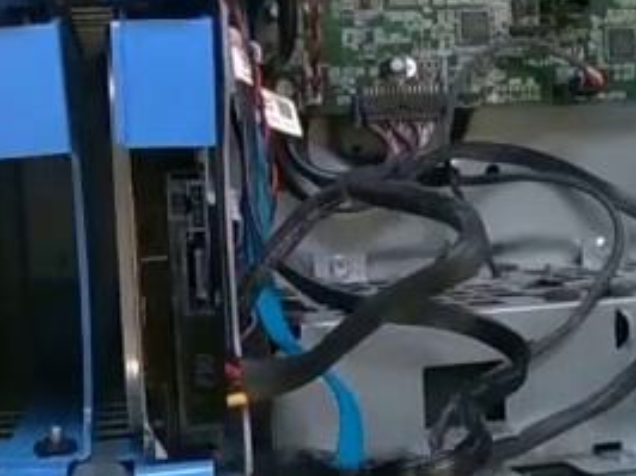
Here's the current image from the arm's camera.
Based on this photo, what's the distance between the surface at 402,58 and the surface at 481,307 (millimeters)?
104 mm
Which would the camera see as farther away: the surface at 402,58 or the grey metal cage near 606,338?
The surface at 402,58
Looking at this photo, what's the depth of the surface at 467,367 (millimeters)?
271 mm
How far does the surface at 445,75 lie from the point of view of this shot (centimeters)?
34.8 cm
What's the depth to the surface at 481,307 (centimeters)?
28.3 cm
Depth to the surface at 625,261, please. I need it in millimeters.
360 mm
